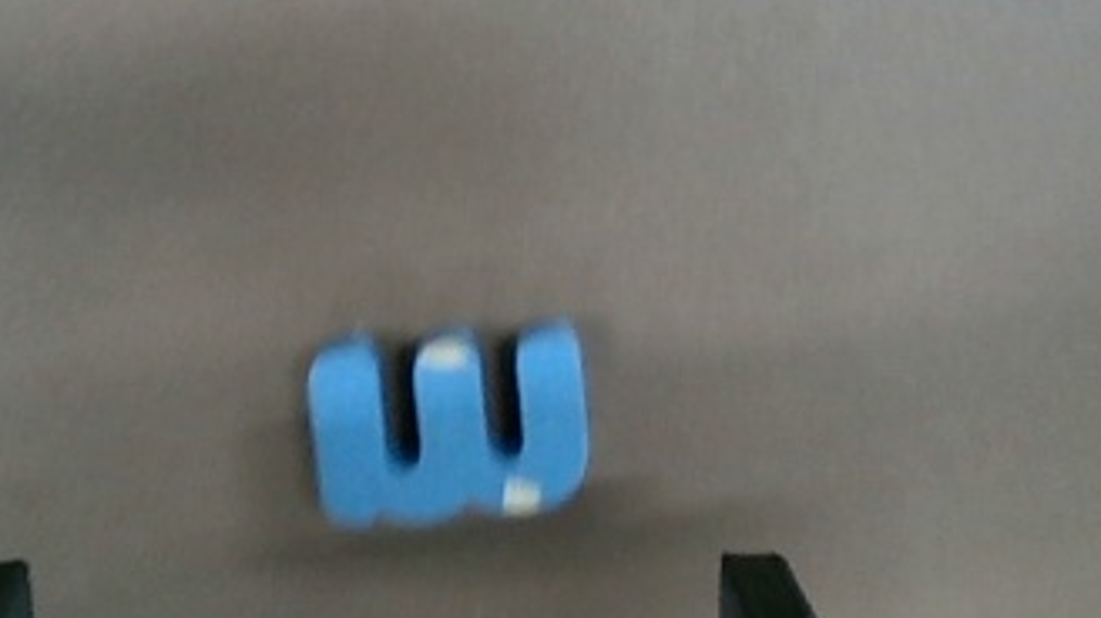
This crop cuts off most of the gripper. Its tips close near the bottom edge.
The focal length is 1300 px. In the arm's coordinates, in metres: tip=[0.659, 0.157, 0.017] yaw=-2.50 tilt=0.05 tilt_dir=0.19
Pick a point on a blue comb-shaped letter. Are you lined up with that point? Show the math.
Blue comb-shaped letter: at (458, 468)
Going straight down, the gripper lands at: (392, 521)
Error right in the image ~ 0.010 m
Error up in the image ~ 0.010 m
Image right, in the arm's axes = (cos(yaw), sin(yaw)) = (cos(-2.50), sin(-2.50)) = (-0.801, -0.598)
Image up, in the arm's axes = (-sin(yaw), cos(yaw)) = (0.598, -0.801)
Move = error right * image right + error up * image up = 0.010 * (-0.801, -0.598) + 0.010 * (0.598, -0.801) = (-0.002, -0.014) m
Goal = tip + move = (0.659, 0.157) + (-0.002, -0.014) = (0.657, 0.143) m
Distance to move = sqrt((-0.002)**2 + (-0.014)**2) = 0.014 m
Lined up (within 0.02 m)? 0.014 < 0.02, so yes
